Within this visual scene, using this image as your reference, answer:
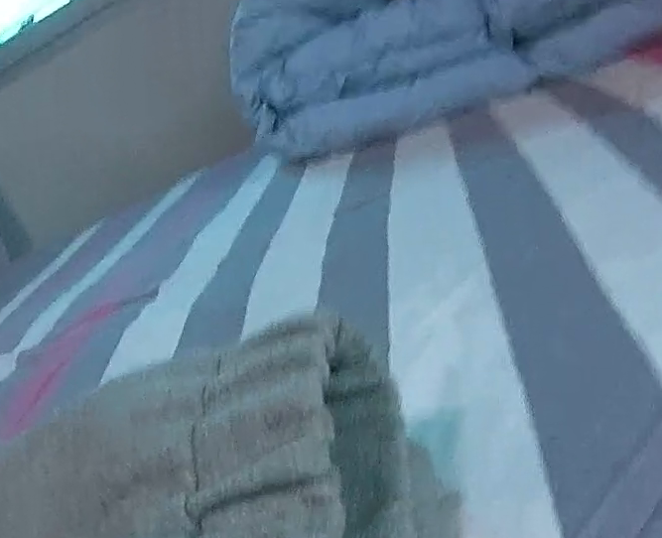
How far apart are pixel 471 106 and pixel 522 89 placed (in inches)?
2.18

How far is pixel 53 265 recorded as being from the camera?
109.5cm

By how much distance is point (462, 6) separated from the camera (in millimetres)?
754

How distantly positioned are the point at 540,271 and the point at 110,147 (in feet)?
4.910

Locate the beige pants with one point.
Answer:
(246, 522)

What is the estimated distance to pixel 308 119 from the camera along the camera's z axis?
80.5 cm

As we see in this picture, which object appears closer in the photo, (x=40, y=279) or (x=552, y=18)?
(x=552, y=18)

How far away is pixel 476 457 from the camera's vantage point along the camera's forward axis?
0.811 ft

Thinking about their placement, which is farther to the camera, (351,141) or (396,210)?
(351,141)

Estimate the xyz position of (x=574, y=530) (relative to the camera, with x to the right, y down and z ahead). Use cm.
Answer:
(7.2, 7.4, 19.6)

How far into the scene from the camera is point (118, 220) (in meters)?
1.189

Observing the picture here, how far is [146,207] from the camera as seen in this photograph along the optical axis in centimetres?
115.4

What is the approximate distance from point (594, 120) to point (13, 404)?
51.1cm

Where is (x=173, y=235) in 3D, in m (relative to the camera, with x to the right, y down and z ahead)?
(-0.178, -0.041, 0.826)

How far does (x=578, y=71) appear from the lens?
71.2cm

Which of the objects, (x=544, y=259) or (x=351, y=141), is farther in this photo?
(x=351, y=141)

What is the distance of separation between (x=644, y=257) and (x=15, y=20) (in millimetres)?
1759

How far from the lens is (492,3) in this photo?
0.743 meters
